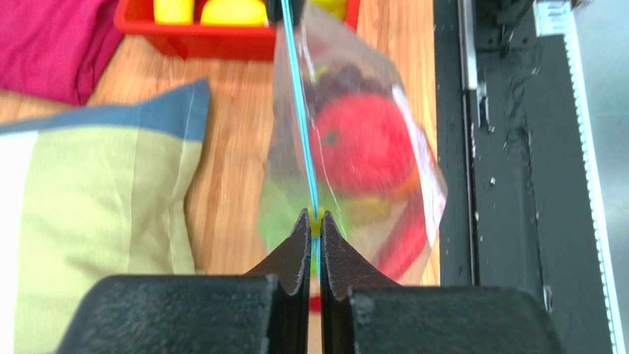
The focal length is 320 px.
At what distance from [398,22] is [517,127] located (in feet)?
0.664

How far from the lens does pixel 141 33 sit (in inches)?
14.95

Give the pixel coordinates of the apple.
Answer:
(358,144)

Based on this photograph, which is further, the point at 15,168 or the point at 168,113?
the point at 168,113

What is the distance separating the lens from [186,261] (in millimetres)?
342

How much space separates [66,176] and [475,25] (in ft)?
1.574

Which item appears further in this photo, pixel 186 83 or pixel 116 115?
pixel 186 83

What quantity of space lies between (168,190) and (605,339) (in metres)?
0.460

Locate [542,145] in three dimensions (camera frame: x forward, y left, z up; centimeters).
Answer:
(35.5, -25.8, 3.6)

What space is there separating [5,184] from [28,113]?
26.0 centimetres

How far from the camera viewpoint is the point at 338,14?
1.282 feet

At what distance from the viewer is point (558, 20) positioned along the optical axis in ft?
1.289

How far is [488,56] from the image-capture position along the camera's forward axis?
394mm

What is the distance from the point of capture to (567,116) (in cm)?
36.0

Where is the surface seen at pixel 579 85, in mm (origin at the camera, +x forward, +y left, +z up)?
(368, -312, 108)

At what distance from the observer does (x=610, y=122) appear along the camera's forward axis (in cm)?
35.3

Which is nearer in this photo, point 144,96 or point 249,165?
point 249,165

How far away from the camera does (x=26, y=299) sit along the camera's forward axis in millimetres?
244
